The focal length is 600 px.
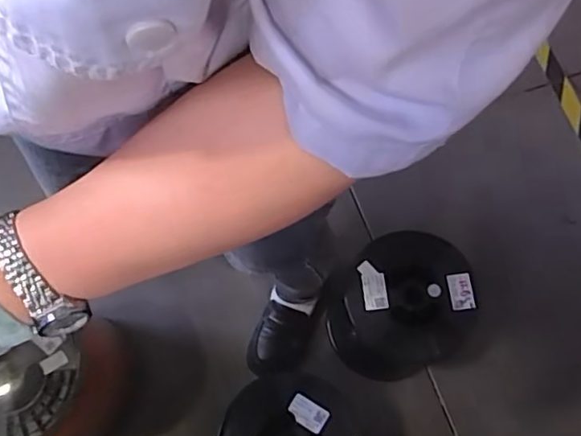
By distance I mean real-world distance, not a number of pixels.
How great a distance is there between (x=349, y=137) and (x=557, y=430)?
3.712 ft

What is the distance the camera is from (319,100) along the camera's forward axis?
226mm

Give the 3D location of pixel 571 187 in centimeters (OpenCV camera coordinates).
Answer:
(63.1, -6.8, 132.8)

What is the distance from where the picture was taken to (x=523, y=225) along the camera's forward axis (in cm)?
132.7

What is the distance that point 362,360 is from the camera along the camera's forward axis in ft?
3.90

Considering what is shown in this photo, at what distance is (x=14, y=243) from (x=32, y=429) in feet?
2.28

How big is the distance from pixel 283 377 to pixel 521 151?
82.0 cm

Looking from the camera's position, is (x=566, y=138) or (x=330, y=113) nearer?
(x=330, y=113)

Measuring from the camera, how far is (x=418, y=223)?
123.7 centimetres

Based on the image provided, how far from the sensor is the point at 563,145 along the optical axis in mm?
1356

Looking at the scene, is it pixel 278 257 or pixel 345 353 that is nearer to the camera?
pixel 278 257

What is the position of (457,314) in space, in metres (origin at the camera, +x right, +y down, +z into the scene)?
(0.263, 0.152, 0.924)

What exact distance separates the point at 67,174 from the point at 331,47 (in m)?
0.51

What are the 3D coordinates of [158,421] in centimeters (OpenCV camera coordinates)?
(-25.7, 40.0, 116.0)

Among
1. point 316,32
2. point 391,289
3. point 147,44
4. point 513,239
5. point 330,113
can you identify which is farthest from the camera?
point 513,239

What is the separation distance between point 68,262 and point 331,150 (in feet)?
0.44

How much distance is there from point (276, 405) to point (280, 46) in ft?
2.43

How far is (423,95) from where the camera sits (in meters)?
0.21

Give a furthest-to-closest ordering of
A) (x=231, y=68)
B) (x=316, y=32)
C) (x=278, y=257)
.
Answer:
1. (x=278, y=257)
2. (x=231, y=68)
3. (x=316, y=32)

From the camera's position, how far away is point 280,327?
3.783 ft

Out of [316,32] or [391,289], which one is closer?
[316,32]

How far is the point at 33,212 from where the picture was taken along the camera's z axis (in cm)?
28.3

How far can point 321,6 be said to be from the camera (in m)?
0.19
